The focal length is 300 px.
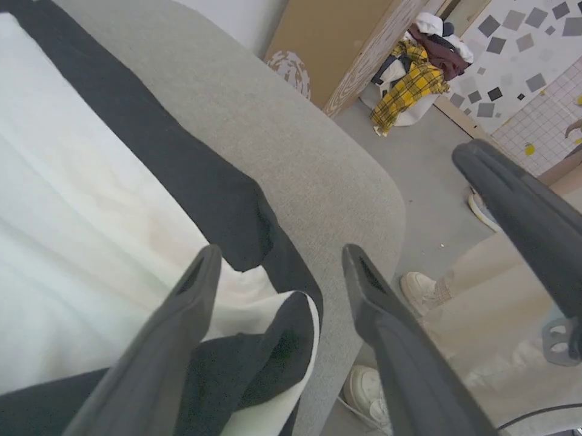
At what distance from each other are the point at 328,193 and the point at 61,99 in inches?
9.32

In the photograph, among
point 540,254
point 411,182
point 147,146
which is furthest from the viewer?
point 411,182

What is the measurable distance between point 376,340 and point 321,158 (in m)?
0.28

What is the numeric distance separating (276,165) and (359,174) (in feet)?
0.40

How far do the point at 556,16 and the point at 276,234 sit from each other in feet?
6.33

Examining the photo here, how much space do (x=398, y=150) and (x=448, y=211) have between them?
318mm

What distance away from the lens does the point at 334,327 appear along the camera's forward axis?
0.775 ft

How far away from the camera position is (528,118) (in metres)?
1.63

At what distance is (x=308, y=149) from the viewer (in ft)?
1.10

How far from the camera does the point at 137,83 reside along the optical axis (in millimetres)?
258

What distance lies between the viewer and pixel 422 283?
772 mm

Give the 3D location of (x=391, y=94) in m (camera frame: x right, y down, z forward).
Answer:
(0.391, -0.481, 1.144)

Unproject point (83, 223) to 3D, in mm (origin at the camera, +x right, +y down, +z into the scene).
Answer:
(-120, 3, 171)

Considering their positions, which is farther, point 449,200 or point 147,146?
point 449,200

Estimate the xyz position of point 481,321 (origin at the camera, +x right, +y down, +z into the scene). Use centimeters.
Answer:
(29.7, 16.1, 46.0)

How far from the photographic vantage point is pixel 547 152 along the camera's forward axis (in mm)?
1681

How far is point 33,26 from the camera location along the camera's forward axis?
0.24 m

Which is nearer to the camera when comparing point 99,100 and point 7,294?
point 7,294

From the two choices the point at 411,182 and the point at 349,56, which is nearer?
the point at 349,56

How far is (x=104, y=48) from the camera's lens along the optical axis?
268 millimetres

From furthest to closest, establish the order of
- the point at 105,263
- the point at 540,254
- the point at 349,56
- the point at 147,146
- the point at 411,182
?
the point at 411,182 > the point at 349,56 > the point at 147,146 > the point at 105,263 > the point at 540,254

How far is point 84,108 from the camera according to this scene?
0.22 meters

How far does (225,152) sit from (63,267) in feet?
0.50
